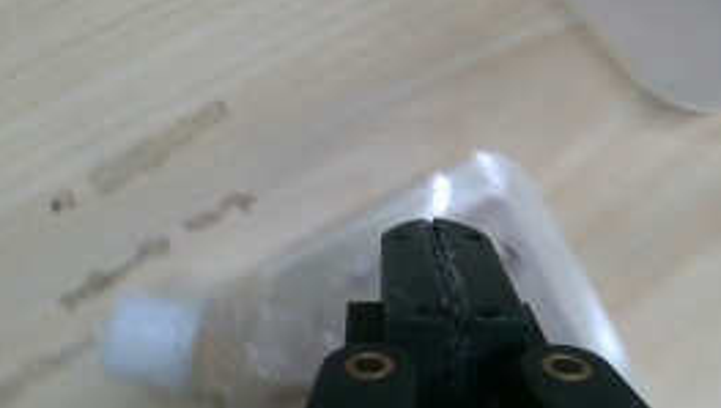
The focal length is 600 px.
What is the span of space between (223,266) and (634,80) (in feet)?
0.39

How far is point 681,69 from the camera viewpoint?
0.16 meters

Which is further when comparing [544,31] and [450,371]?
[544,31]

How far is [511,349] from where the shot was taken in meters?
0.08

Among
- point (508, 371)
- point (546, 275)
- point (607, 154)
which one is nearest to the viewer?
point (508, 371)

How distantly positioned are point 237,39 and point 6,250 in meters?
0.08

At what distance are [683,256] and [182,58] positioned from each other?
141 mm

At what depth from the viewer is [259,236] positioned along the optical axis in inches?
5.84

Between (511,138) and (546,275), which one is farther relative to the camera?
(511,138)

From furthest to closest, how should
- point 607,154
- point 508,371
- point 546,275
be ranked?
point 607,154 → point 546,275 → point 508,371

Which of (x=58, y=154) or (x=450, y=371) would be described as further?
(x=58, y=154)

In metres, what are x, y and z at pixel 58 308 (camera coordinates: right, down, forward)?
(-0.072, 0.025, 0.143)

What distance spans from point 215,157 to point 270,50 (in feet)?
0.11

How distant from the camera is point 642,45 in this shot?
0.542 feet

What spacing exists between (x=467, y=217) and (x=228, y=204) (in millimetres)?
60

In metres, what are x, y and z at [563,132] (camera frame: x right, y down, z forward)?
(0.054, -0.019, 0.157)

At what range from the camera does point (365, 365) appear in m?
0.07

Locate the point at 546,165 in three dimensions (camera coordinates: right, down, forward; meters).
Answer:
(0.049, -0.010, 0.154)

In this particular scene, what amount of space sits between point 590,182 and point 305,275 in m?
0.08

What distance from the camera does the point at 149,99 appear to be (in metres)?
0.16

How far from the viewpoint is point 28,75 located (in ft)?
0.55

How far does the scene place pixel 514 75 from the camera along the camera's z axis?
6.44 inches

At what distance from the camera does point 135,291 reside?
0.472 feet
